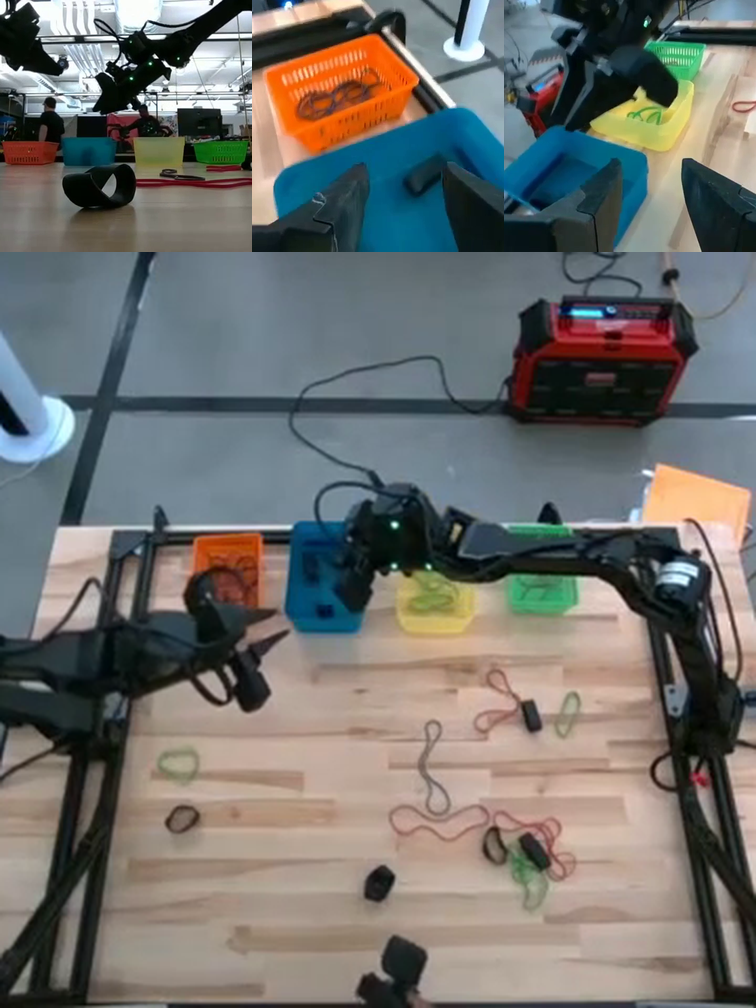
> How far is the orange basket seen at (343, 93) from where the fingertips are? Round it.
24 cm
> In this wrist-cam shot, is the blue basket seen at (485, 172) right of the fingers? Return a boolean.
True
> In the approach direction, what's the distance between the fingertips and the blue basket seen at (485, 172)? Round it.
11 cm
